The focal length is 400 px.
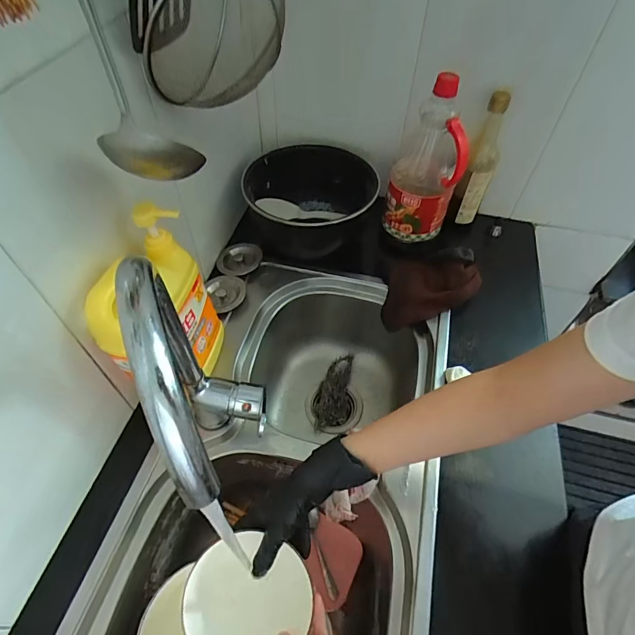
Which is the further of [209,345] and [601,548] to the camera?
[209,345]

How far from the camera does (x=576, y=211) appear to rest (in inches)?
32.55

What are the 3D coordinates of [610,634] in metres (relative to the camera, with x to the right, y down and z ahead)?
(0.246, 0.265, 0.340)

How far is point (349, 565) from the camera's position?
1.917 feet

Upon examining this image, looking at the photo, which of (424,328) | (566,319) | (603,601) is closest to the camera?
(603,601)

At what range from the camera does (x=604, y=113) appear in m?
0.68

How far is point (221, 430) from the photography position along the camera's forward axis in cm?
55.2

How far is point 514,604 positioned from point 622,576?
0.19 metres

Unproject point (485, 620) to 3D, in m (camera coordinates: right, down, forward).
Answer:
(0.201, 0.364, 0.486)

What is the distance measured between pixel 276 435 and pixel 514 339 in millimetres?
401

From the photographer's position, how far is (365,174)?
772mm

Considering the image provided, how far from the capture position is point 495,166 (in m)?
0.72

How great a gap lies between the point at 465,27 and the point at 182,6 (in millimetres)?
555

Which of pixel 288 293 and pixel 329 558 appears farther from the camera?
pixel 288 293

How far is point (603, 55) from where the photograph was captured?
0.59 meters

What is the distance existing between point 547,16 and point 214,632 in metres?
1.21

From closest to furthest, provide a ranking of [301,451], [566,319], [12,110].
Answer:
[12,110] < [301,451] < [566,319]

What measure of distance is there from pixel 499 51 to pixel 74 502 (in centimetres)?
109.3

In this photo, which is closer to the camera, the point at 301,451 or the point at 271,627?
the point at 271,627

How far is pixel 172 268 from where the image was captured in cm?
47.7

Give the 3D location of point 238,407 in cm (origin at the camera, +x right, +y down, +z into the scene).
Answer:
(-9.6, 10.9, 49.2)

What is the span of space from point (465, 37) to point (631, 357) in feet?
2.38

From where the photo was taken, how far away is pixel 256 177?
29.28 inches
